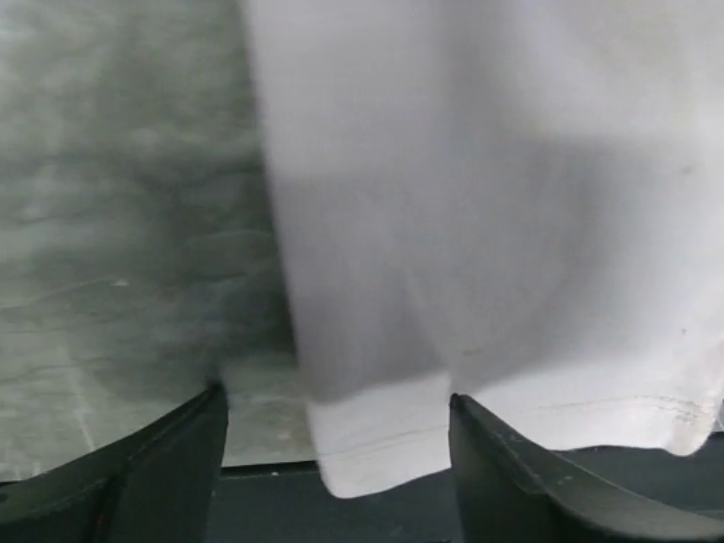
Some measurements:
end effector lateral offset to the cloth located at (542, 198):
45 mm to the right
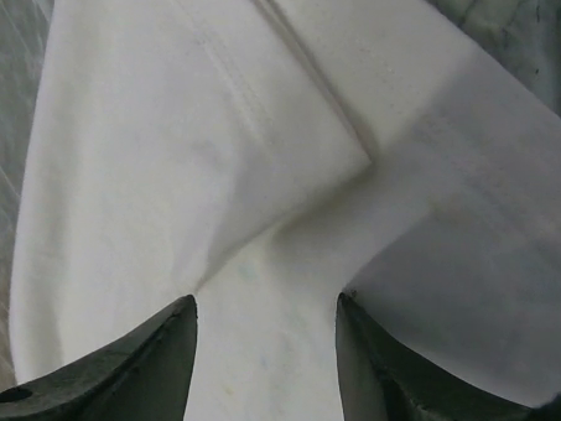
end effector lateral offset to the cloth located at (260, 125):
1 mm to the left
